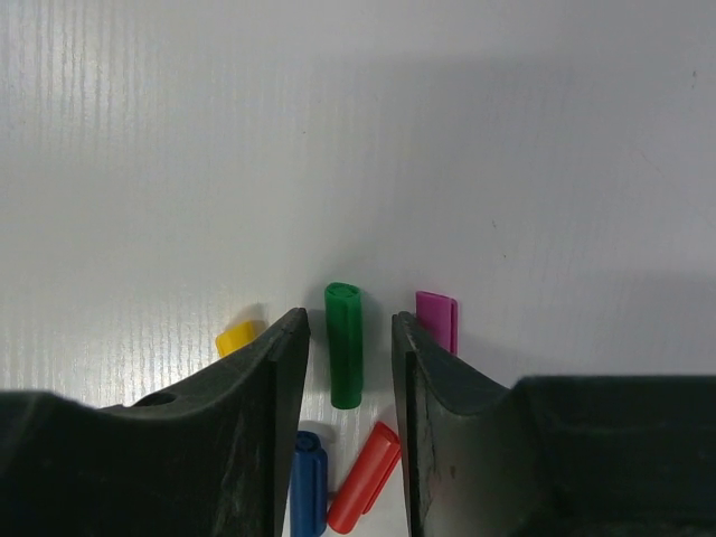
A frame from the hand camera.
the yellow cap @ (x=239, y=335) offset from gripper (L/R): Left: 1.5 in
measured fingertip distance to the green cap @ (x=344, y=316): 0.3 in
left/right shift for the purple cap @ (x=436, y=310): Right: 1.0 in
